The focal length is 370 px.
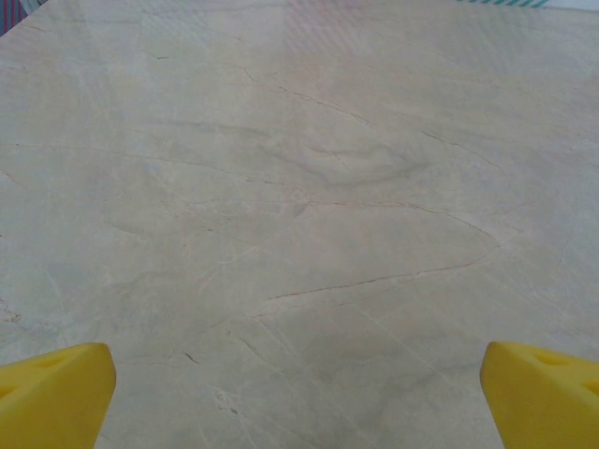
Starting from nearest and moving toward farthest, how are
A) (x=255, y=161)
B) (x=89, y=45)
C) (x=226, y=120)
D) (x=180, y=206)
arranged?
1. (x=180, y=206)
2. (x=255, y=161)
3. (x=226, y=120)
4. (x=89, y=45)

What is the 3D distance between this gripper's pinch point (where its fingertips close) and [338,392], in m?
0.058

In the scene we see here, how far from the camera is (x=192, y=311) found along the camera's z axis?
0.518 ft

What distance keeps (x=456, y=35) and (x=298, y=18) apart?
0.450 ft

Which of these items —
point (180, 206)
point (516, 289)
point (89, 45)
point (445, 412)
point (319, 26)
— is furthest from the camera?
point (319, 26)

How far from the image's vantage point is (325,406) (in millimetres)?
138

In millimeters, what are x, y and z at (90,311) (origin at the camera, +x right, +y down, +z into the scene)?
(-87, 37, 156)

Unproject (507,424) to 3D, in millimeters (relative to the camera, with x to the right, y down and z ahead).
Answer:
(49, 46, 84)

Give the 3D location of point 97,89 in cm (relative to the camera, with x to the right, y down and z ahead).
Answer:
(-13.5, -9.4, 25.0)

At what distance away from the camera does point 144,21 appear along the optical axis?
0.308 m

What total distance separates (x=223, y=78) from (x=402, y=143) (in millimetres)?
135

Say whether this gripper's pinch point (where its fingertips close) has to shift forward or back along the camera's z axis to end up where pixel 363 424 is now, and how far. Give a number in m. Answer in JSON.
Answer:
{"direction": "forward", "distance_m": 0.042}

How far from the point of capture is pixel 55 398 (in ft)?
0.238

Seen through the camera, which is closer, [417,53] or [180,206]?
[180,206]

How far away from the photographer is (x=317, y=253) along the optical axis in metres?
0.178

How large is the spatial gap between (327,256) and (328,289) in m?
0.017

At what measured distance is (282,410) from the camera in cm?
13.6

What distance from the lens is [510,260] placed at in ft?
0.588

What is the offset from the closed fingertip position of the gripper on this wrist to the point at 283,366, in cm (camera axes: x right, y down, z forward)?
(-0.5, 2.1, 5.3)

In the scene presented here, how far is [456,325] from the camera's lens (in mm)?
158

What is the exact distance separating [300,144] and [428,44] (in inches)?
6.54

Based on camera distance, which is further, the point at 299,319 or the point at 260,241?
the point at 260,241

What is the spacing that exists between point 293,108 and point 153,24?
0.160 metres

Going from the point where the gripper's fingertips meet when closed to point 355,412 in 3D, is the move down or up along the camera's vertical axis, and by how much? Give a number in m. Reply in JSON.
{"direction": "down", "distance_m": 0.035}

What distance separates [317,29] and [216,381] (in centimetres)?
28.6

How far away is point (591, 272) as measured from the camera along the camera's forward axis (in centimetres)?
17.6

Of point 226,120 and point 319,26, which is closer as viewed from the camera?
point 226,120
